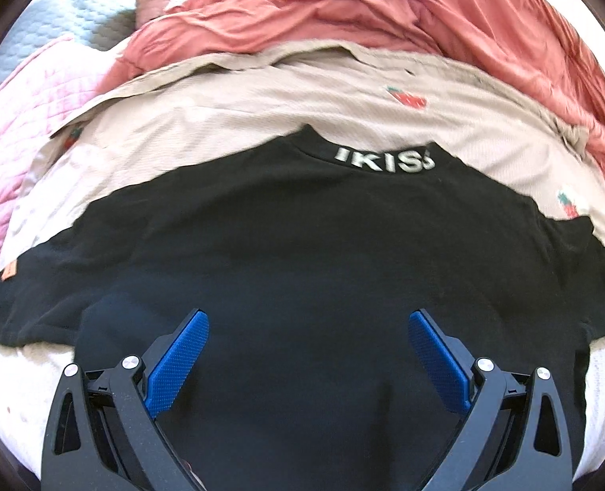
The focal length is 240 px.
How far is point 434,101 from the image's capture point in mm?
259

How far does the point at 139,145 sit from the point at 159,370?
278 mm

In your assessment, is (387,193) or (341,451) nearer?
(341,451)

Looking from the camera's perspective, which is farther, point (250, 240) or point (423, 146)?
point (423, 146)

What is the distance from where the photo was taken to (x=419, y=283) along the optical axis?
5.45 inches

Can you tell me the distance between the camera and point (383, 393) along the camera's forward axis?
106 mm

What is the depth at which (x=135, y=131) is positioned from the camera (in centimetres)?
25.5

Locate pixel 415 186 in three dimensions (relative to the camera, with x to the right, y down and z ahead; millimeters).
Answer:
(91, -47, 177)

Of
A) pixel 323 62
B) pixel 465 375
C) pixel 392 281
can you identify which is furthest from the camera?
pixel 323 62

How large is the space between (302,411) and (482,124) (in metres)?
0.388

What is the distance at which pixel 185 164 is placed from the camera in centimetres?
21.1

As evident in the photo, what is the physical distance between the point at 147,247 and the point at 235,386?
0.395 feet

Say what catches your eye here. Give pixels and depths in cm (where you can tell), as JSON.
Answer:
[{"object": "crumpled red cloth", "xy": [327, 21]}, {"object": "pink quilt", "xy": [25, 124]}, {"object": "beige cloth", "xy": [243, 108], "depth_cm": 24.9}, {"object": "black shirt", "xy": [306, 246], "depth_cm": 15.6}, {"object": "orange tag", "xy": [8, 272]}]

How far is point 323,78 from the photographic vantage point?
28.4cm

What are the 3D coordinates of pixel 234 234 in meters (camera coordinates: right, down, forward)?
(-0.046, -0.008, 0.162)

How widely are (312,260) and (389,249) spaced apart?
0.051 m

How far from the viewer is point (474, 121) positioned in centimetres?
24.5

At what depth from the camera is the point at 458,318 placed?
0.407 feet
